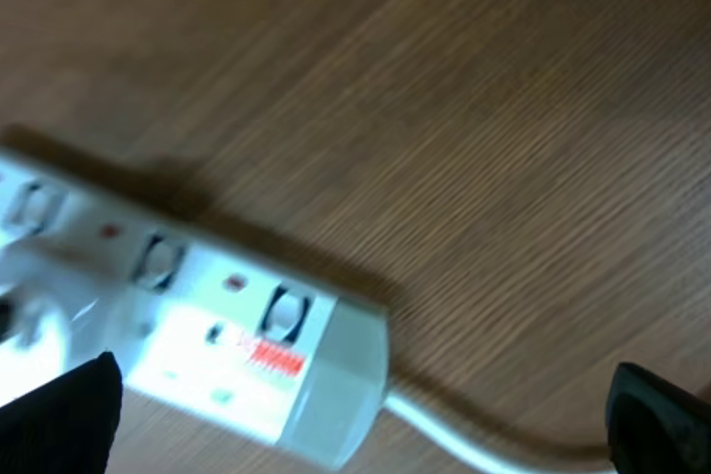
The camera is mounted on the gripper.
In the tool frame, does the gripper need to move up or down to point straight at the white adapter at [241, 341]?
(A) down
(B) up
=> (A) down
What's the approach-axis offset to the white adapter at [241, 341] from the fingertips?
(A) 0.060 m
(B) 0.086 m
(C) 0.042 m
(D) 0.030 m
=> (B) 0.086 m
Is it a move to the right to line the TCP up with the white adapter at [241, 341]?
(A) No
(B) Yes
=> (A) No
